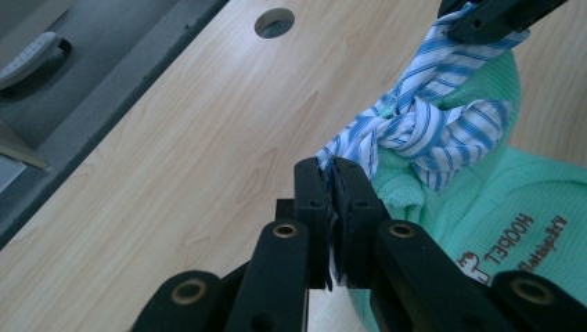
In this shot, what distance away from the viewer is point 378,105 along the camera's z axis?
0.12 m

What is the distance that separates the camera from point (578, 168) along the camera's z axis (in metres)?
0.21

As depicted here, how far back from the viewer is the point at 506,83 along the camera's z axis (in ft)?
0.42

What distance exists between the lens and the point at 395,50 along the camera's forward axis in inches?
11.68

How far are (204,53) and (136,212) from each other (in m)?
0.20

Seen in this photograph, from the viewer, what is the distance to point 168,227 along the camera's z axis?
0.897ft

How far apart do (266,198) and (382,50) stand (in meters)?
0.19

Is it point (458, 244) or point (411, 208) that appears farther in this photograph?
point (458, 244)

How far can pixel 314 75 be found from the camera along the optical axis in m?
0.31

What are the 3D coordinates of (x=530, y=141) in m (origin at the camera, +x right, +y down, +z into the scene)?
(0.185, -0.019, 0.232)

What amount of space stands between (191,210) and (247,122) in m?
0.10

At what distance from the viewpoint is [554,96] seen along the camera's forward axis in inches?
9.54

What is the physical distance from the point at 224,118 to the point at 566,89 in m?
0.30

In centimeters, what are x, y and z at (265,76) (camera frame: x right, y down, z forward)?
(-3.1, -9.6, 32.1)

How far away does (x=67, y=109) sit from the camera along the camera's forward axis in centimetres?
120.2

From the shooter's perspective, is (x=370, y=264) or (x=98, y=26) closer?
(x=370, y=264)

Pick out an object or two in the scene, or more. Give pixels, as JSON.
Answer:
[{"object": "blue-and-white striped tie", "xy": [429, 127]}]

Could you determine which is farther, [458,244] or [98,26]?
[98,26]
